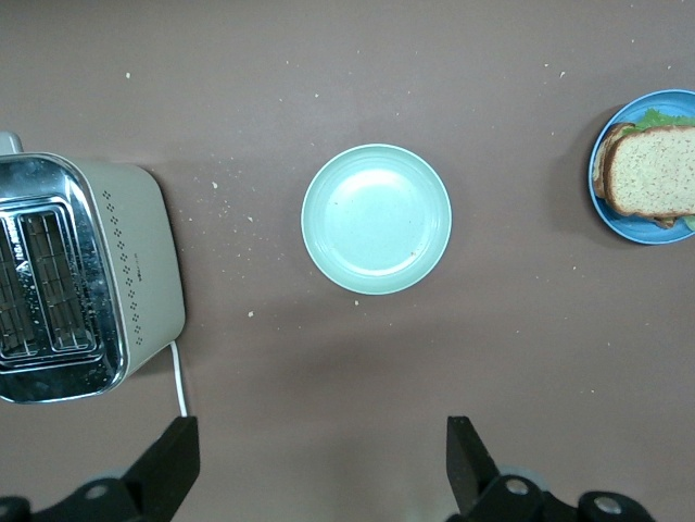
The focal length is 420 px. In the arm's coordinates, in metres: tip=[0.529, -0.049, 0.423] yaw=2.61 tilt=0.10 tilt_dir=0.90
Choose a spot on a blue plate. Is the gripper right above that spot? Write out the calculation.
Blue plate: pixel (377, 209)
Where the gripper would land: (347, 252)
Offset right in the picture ≈ 0.041 m
Offset up in the picture ≈ 0.058 m
Picture right, in the arm's axes = (cos(yaw), sin(yaw)) = (cos(2.61), sin(2.61)) = (-0.862, 0.507)
Picture up, in the arm's axes = (-sin(yaw), cos(yaw)) = (-0.507, -0.862)
Move = offset right × picture right + offset up × picture up = 0.041 × (-0.862, 0.507) + 0.058 × (-0.507, -0.862) = (-0.065, -0.029) m
New position = tip + move = (0.529, -0.049) + (-0.065, -0.029) = (0.464, -0.078) m
Length of the move = √((-0.065)² + (-0.029)²) = 0.071 m
Lined up (within 0.02 m)? 0.071 ≥ 0.02, so no
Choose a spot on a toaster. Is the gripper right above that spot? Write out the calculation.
Toaster: pixel (92, 294)
Where the gripper would land: (347, 252)
Offset right in the picture ≈ -0.245 m
Offset up in the picture ≈ -0.008 m
Picture right, in the arm's axes = (cos(yaw), sin(yaw)) = (cos(2.61), sin(2.61)) = (-0.862, 0.507)
Picture up, in the arm's axes = (-sin(yaw), cos(yaw)) = (-0.507, -0.862)
Move = offset right × picture right + offset up × picture up = -0.245 × (-0.862, 0.507) + (-0.008) × (-0.507, -0.862) = (0.215, -0.117) m
New position = tip + move = (0.529, -0.049) + (0.215, -0.117) = (0.744, -0.166) m
Length of the move = √(0.215² + (-0.117)²) = 0.245 m
Lined up (within 0.02 m)? 0.245 ≥ 0.02, so no
